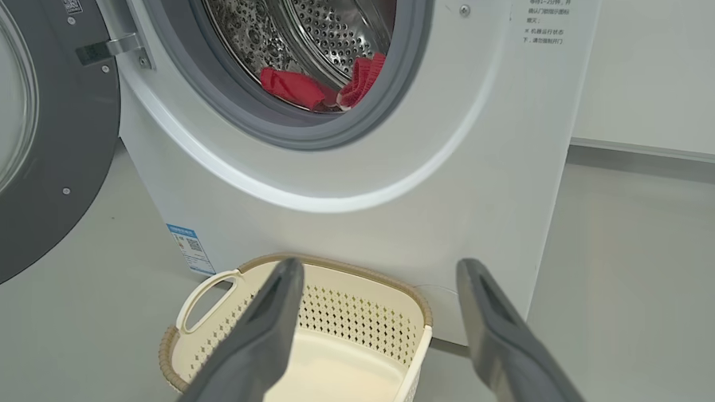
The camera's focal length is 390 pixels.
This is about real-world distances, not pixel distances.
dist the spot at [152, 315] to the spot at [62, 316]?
7 inches
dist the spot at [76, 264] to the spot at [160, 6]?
25 inches
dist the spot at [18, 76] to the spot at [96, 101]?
3 inches
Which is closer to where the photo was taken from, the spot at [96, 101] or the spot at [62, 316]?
The spot at [96, 101]
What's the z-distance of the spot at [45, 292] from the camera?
30 inches
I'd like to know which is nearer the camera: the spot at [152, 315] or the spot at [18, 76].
The spot at [18, 76]
